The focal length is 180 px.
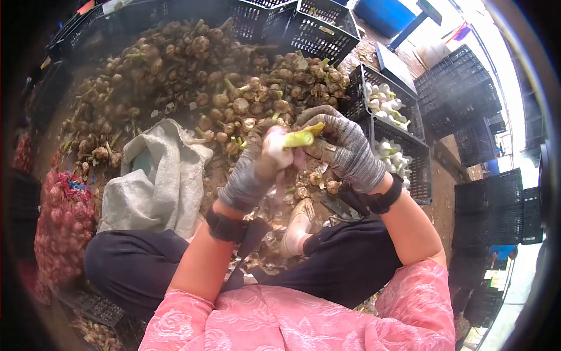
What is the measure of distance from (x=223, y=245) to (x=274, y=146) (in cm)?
16.6

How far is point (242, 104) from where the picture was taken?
574mm

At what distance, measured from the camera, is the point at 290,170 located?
0.255 metres

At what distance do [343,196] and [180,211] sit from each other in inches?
18.06

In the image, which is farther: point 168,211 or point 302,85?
point 302,85

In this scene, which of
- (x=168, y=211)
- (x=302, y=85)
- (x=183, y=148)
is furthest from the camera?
(x=302, y=85)

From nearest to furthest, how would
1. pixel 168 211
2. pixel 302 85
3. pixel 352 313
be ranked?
pixel 352 313
pixel 168 211
pixel 302 85

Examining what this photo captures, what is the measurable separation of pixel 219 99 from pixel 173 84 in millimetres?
221

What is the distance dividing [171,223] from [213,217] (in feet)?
1.033

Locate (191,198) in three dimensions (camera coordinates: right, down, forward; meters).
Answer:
(-0.261, 0.040, 0.489)

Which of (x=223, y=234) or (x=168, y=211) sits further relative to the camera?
(x=168, y=211)

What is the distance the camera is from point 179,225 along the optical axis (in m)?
0.464

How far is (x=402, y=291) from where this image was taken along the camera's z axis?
0.203 m

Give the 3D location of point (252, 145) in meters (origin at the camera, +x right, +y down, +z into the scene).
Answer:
(-0.039, -0.058, 0.256)

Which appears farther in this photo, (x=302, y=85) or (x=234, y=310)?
(x=302, y=85)

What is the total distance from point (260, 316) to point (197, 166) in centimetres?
45.4

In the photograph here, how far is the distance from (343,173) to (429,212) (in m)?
1.233

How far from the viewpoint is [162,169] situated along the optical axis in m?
0.447

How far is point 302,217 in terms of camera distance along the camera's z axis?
0.609m

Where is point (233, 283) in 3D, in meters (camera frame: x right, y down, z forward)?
(-0.109, 0.233, 0.371)

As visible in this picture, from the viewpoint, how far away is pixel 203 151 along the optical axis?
54.8cm

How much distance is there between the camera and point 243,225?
0.263 meters

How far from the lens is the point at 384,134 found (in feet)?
2.205
